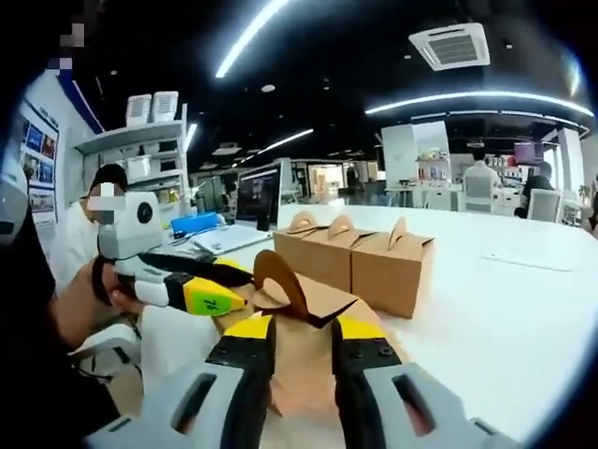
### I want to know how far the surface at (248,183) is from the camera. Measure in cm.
Around 83.9 cm.

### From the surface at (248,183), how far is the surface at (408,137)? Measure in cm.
It's about 475.3 cm.

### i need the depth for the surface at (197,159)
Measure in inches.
193.8 in.

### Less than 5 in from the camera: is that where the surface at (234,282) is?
no

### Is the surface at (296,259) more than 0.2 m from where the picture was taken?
yes

